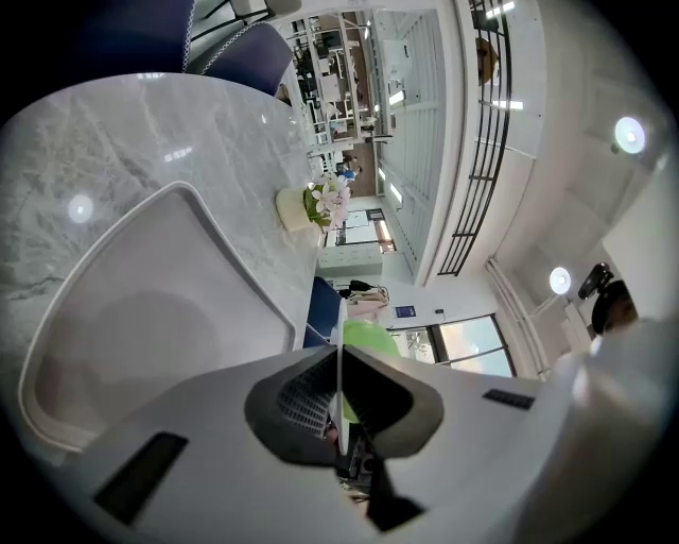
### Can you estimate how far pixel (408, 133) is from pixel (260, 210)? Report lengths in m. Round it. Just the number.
4.38

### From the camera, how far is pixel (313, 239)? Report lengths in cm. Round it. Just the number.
76

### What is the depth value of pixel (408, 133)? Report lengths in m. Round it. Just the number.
2.96

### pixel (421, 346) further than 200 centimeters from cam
yep

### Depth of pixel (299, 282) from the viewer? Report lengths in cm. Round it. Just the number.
54

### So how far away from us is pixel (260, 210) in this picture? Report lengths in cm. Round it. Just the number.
34

